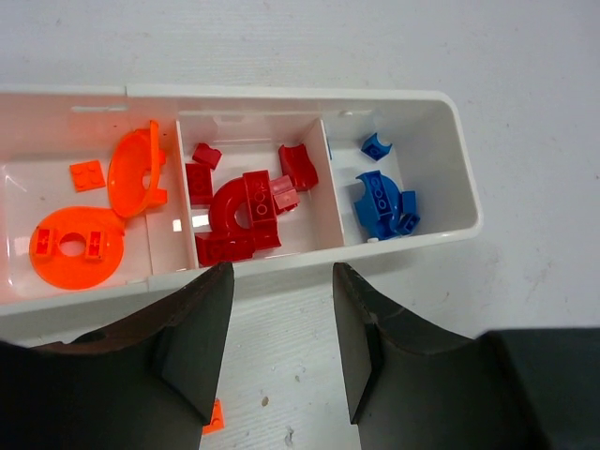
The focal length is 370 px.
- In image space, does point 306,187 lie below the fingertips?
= no
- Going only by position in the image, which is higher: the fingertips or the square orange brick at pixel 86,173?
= the square orange brick at pixel 86,173
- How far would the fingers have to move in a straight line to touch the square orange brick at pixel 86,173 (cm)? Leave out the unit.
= 14
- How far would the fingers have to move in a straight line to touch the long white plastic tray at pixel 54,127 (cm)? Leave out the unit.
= 14
